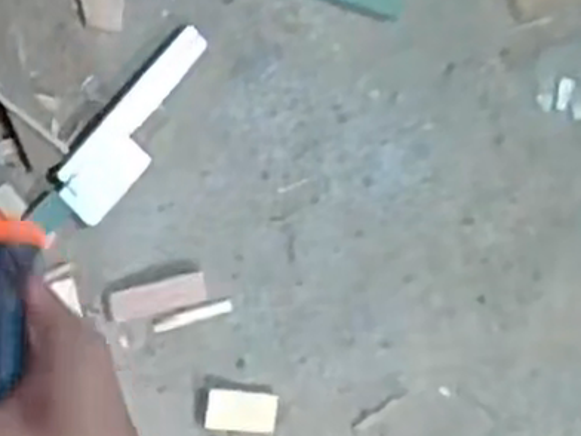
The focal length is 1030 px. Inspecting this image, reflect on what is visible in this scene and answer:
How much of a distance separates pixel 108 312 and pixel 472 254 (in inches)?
20.01

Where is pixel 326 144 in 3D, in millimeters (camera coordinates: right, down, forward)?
(44, -98, 1407)

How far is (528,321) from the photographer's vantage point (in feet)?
4.968

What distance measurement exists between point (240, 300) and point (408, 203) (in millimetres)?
267

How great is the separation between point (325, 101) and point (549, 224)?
1.200ft

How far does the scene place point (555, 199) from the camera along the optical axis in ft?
5.040

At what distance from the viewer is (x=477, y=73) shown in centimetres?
149.6

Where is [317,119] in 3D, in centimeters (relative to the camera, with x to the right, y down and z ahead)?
(3.2, -13.1, 140.1)

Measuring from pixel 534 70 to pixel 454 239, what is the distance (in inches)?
10.26

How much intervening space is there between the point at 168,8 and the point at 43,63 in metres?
0.175

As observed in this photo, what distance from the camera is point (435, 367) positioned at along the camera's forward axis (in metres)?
1.473

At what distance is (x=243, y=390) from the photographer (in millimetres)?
1354

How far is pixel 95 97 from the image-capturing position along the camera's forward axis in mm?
1279

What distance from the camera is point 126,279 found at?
50.98 inches

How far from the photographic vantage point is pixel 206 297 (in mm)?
1344

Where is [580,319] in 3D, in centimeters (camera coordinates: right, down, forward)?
(39.2, 13.9, 157.4)

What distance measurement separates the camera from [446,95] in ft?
4.845
